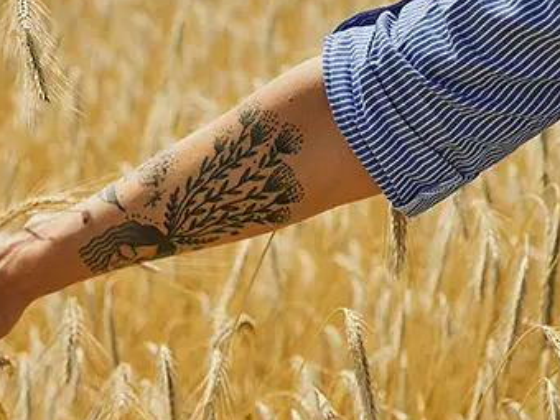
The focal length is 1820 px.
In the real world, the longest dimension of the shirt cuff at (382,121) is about 0.13m.
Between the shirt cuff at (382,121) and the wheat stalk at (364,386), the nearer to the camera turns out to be the shirt cuff.
